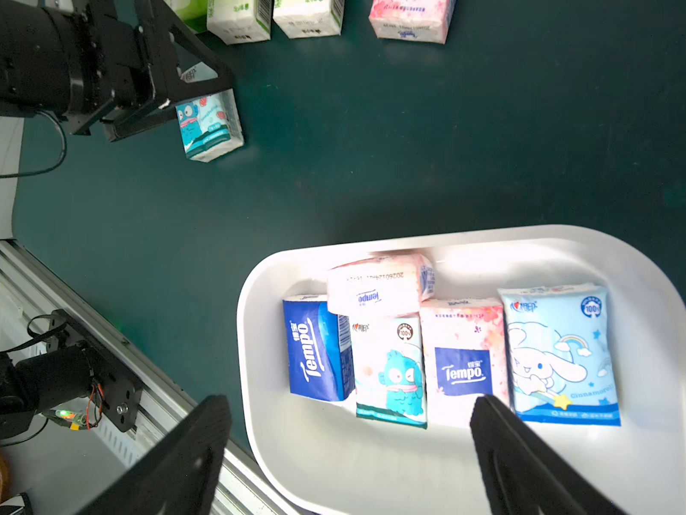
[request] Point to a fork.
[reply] I can't find the fork in this picture.
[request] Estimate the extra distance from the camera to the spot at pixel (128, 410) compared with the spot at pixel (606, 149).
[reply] The spot at pixel (128, 410) sits 17.5cm further back.
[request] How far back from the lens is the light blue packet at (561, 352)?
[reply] Estimated at 16.9cm.
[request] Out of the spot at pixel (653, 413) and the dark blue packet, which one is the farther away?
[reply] It would be the dark blue packet.
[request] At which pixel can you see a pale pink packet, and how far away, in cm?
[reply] (379, 284), 16.4cm
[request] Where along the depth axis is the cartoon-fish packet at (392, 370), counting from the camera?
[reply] The camera is 20.5cm from the cartoon-fish packet at (392, 370).
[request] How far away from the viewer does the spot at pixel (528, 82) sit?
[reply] 19.7cm from the camera.
